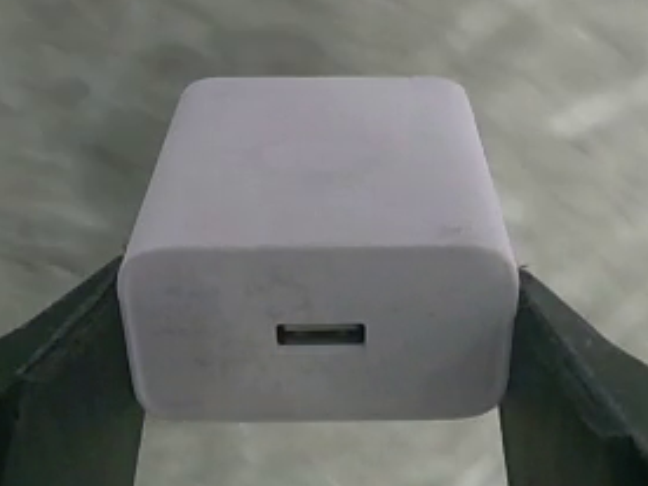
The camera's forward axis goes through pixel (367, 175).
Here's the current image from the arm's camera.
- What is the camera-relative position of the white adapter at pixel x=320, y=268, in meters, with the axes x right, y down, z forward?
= -0.006, 0.012, 0.118
